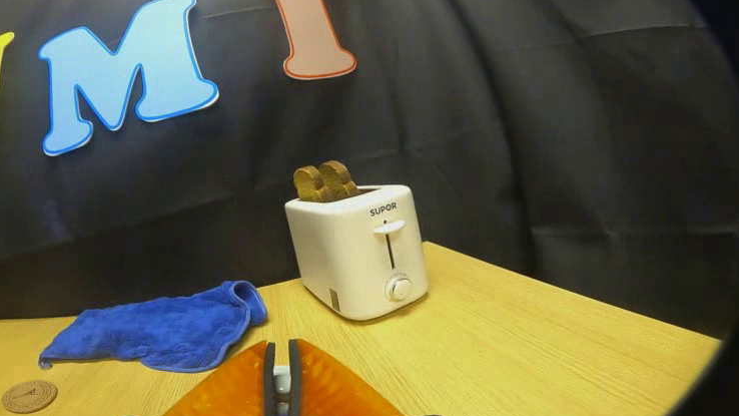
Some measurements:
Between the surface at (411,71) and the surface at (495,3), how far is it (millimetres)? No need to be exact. 278
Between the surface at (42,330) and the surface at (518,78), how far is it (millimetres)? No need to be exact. 1083
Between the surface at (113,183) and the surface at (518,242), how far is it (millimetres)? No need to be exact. 790
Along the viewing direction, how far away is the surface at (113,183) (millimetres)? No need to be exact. 422
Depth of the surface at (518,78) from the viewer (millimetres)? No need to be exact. 528
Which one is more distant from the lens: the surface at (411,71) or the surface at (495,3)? surface at (411,71)
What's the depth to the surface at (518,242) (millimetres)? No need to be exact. 614
